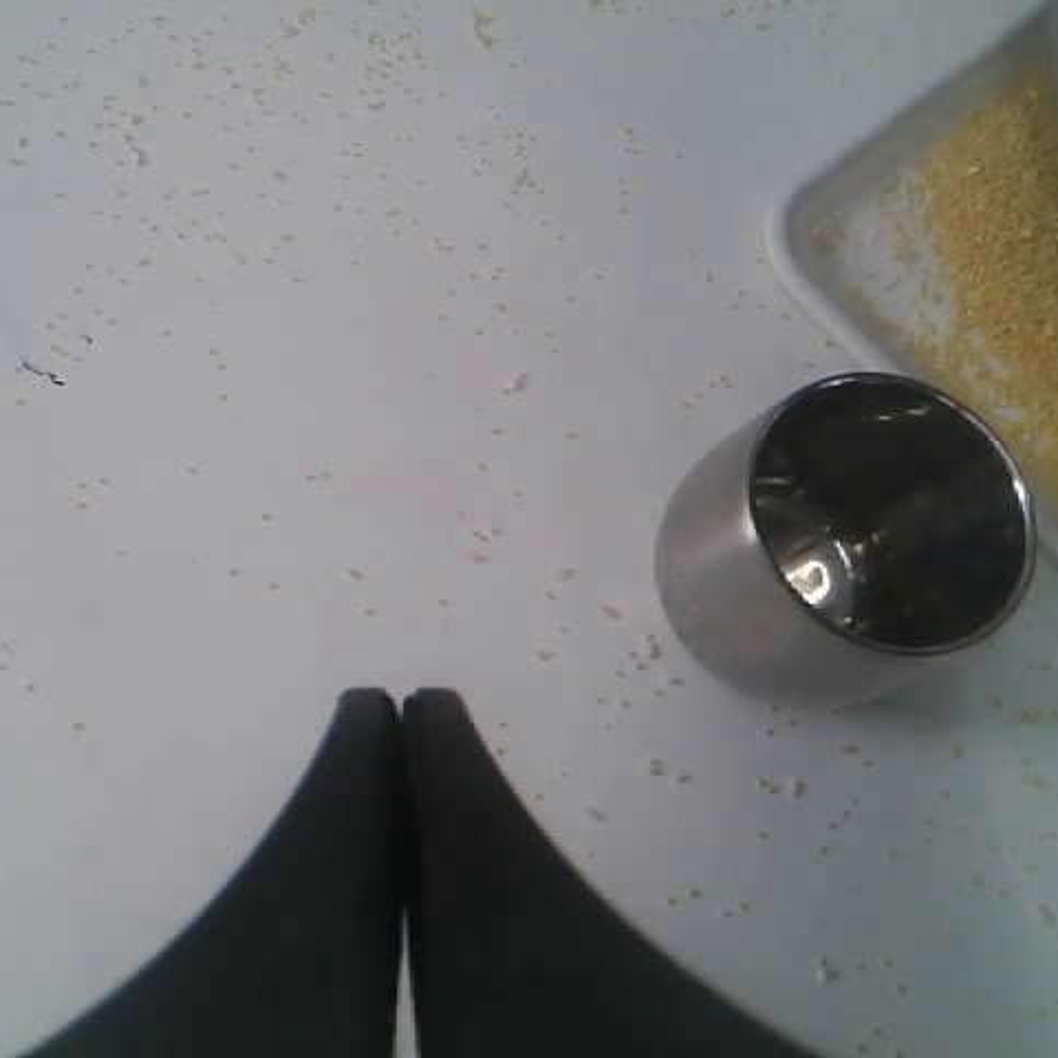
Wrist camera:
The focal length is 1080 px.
Planning a pinch grasp: is the small steel cup near [849, 541] narrower than the 120 millimetres finger gap? Return JSON.
Answer: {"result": true}
What depth does the camera see the small steel cup near [849, 541] at? Use millimetres. No need to be exact. Return JSON.
Answer: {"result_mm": 311}
